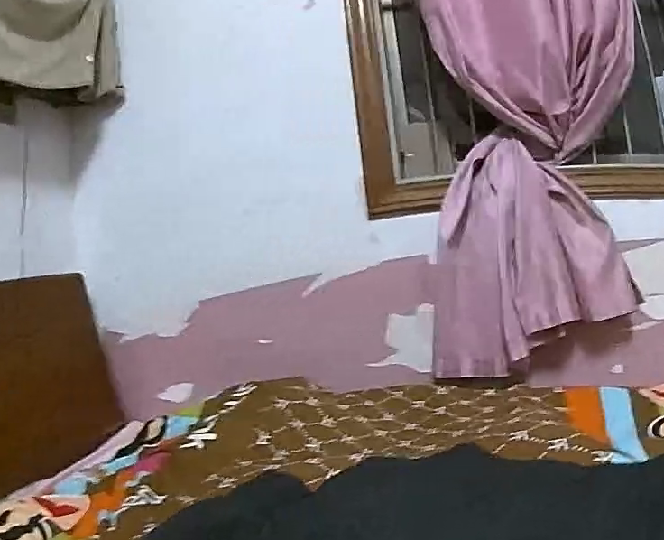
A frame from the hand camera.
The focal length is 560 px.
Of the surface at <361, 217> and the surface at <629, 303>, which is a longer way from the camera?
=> the surface at <361, 217>
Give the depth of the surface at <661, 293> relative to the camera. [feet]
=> 3.8 feet
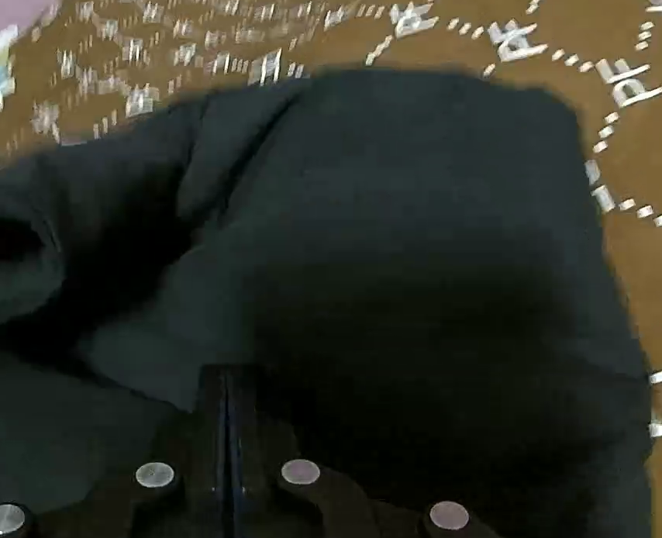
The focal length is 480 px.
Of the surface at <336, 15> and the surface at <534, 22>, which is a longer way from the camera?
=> the surface at <336, 15>
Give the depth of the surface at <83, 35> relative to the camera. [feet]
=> 1.7 feet
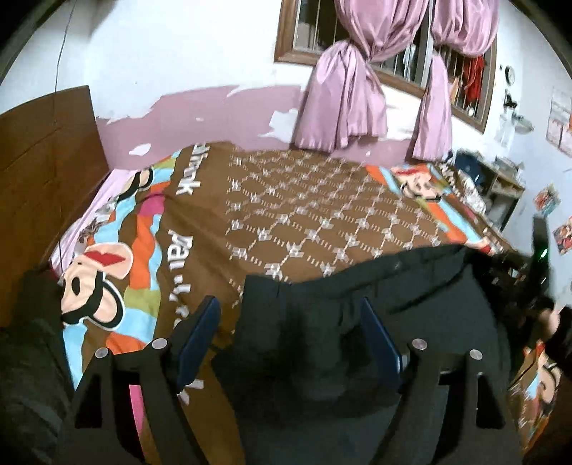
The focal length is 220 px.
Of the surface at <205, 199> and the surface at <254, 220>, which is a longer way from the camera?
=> the surface at <205, 199>
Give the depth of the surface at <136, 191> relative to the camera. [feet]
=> 2.0 feet
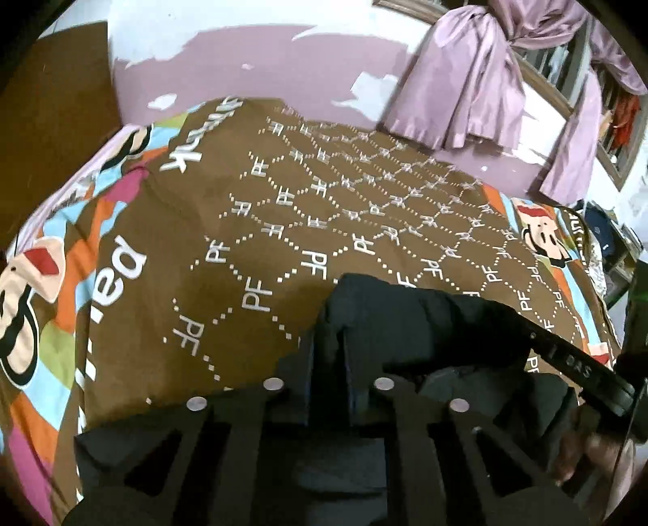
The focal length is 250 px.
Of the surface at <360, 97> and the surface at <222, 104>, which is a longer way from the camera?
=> the surface at <360, 97>
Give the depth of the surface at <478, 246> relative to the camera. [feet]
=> 1.2 feet
